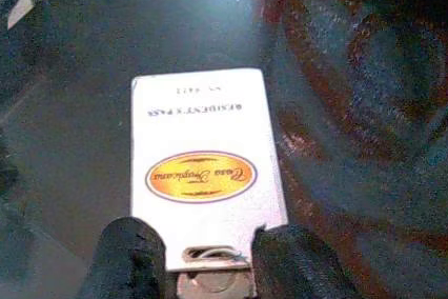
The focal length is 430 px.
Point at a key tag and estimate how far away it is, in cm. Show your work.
Position in the image: (205, 173)
Endpoints: (132, 204), (282, 193)
Apparent span = sqrt((282 - 132)**2 + (204 - 193)**2) = 150 px
Physical span ~ 4.3 cm
Distance = focal length * physical span / apparent span = 430 * 4.3 / 150 = 12.3 cm
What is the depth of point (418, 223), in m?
0.132
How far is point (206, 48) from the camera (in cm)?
16.9
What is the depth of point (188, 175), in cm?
12.9
